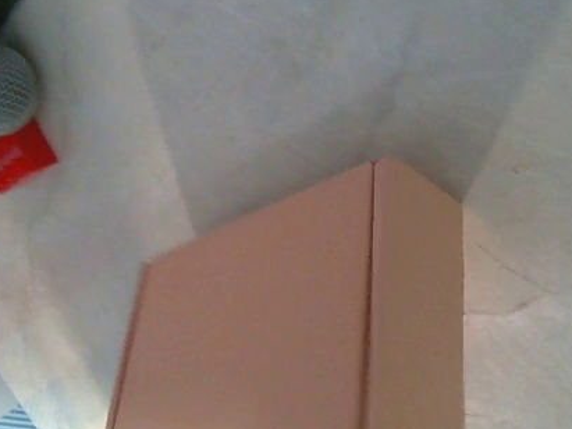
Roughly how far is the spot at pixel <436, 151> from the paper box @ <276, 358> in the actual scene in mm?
About 85 mm.
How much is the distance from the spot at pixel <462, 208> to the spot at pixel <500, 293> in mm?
About 33 mm.
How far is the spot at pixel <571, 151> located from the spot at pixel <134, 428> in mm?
About 185 mm.
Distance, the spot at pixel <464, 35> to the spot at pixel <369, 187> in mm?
About 51 mm.
